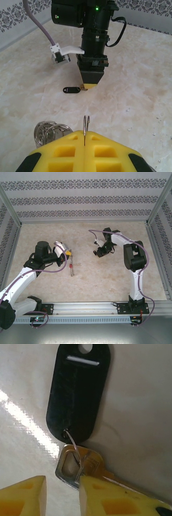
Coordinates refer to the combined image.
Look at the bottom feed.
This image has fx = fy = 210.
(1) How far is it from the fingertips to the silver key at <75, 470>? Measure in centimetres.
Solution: 0.9cm
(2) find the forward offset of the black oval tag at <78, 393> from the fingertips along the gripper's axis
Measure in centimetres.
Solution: 1.1cm
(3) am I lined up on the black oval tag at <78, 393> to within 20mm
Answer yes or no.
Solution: No
